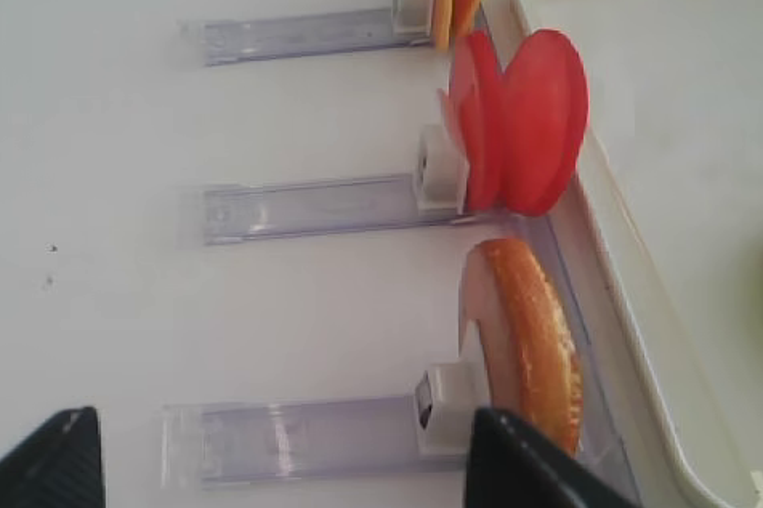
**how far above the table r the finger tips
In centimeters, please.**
The drop is 19.7 cm.

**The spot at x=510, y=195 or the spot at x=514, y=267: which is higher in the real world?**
The spot at x=514, y=267 is higher.

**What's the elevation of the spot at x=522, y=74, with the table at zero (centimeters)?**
Its height is 6.4 cm.

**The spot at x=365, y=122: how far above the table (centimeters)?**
Its height is 0.0 cm.

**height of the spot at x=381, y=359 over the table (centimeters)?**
Its height is 0.0 cm.

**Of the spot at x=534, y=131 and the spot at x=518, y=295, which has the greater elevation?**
The spot at x=518, y=295 is higher.

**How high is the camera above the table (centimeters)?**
The camera is at 31.1 cm.

